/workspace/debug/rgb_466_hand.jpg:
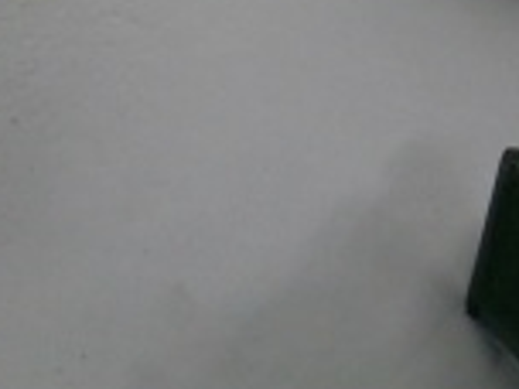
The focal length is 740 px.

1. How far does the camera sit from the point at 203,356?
9.6 cm
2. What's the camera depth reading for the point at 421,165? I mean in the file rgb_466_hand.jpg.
11.6 cm
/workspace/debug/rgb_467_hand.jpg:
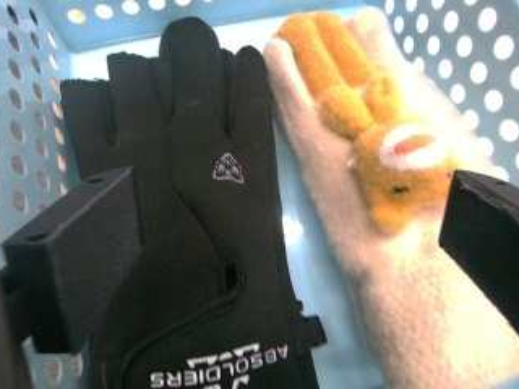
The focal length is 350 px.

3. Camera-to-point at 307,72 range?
17.7 cm
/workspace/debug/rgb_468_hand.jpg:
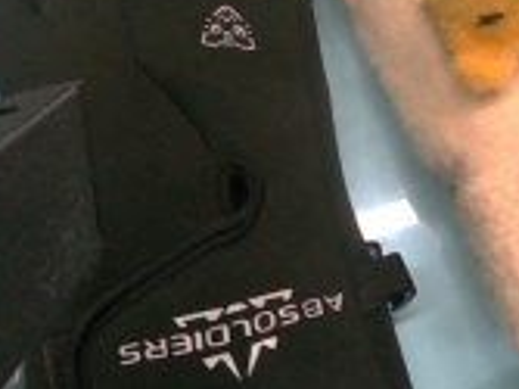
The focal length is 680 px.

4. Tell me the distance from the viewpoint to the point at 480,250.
15.7 cm
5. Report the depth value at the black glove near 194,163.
16.9 cm
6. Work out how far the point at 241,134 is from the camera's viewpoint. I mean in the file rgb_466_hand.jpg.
11.1 cm
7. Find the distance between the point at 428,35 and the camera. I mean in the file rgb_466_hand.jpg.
12.7 cm
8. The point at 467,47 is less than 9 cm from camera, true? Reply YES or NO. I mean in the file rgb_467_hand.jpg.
NO
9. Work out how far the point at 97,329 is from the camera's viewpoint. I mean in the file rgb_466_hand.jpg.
9.4 cm
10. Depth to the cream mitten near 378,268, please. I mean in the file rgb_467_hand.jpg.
13.7 cm
